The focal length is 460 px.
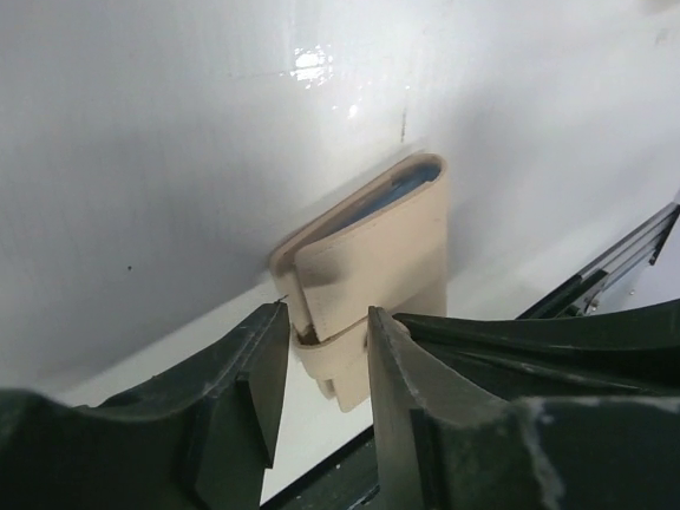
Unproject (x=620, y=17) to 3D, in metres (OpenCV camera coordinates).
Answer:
(0.148, -0.126, 0.243)

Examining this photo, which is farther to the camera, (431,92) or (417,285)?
(417,285)

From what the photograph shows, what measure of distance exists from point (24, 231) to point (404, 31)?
0.123 meters

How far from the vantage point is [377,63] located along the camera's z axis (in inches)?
5.86

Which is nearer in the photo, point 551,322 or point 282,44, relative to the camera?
point 282,44

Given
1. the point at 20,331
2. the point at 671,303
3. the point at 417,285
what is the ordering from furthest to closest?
the point at 417,285
the point at 671,303
the point at 20,331

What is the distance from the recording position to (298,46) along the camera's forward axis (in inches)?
5.02

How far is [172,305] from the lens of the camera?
0.465ft

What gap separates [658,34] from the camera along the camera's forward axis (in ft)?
0.933

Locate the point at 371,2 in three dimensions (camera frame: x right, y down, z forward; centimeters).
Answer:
(0.9, -7.4, 13.6)

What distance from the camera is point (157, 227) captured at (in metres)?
0.126

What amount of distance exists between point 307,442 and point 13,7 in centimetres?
21.9

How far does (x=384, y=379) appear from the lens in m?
0.086

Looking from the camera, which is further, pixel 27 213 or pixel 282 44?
pixel 282 44

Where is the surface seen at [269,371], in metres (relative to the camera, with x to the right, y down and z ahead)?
(-0.017, 0.029, 0.114)

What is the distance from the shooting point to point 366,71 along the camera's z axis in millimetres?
148

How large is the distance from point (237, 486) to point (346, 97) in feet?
0.376

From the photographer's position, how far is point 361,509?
347 mm

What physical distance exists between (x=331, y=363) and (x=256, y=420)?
0.091 meters

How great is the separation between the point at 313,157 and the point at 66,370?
9.6cm

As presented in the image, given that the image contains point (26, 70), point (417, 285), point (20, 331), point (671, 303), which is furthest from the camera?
point (417, 285)

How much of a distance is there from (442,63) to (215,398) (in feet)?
0.478

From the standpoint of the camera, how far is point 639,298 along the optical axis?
0.682 metres
